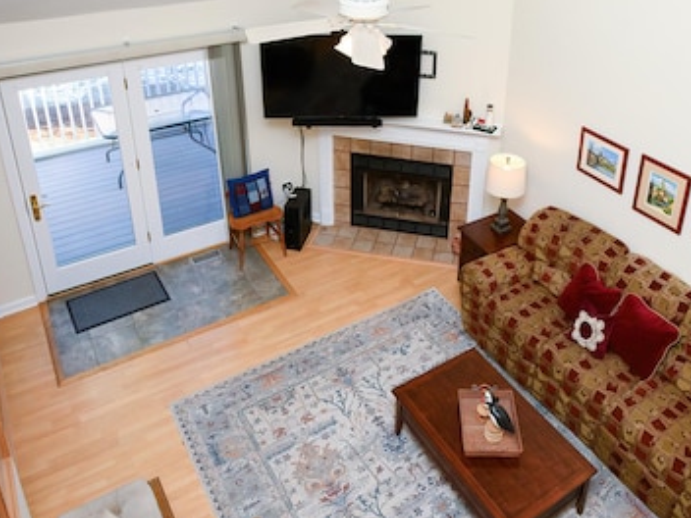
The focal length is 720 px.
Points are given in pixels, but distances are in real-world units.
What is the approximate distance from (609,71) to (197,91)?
221 inches

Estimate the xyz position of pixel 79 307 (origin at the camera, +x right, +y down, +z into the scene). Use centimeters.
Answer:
(-226, 40, 665)

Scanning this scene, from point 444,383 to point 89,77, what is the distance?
3.77 m

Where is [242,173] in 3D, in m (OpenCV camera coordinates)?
(-0.96, -0.83, 7.06)

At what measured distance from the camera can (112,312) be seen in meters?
6.57

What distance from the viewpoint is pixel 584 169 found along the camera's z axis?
18.4 feet

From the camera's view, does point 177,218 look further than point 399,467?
Yes

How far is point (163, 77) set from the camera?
9.01 m

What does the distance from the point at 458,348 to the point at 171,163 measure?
4.19 meters

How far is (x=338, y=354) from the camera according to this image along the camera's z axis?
592 cm

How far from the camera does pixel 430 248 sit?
283 inches

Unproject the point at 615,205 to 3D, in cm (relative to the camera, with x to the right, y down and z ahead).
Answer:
(212, -42, 543)

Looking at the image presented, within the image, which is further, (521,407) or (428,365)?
(428,365)

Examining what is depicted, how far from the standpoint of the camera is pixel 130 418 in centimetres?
552

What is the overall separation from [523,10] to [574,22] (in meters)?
0.61

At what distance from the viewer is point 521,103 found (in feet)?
20.1

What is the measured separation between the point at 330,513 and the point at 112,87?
384cm

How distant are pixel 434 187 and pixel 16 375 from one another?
3.90 meters

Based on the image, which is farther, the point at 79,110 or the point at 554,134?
the point at 79,110

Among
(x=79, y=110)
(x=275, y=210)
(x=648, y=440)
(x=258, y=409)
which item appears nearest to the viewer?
(x=648, y=440)

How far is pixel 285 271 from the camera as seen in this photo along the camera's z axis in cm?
696

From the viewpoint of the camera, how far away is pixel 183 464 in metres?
5.16

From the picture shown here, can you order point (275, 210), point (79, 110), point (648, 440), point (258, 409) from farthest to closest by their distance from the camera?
point (79, 110), point (275, 210), point (258, 409), point (648, 440)
